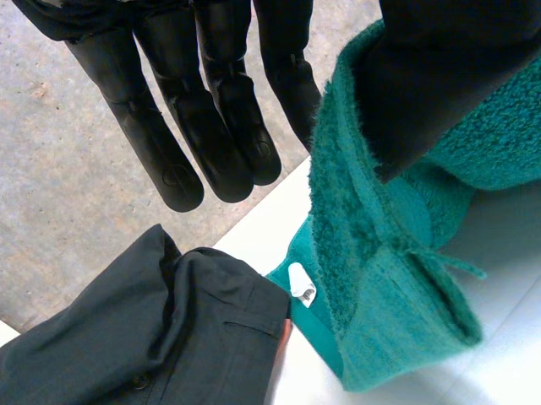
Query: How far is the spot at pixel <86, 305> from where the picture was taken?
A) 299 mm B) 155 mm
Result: A)
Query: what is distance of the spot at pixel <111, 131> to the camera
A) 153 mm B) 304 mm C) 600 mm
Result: C)
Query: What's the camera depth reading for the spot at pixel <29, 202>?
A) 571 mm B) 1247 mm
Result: A)
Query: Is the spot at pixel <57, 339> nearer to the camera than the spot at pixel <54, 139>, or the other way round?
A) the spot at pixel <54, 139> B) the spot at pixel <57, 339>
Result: B)
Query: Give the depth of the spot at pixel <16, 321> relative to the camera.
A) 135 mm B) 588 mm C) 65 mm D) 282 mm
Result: B)
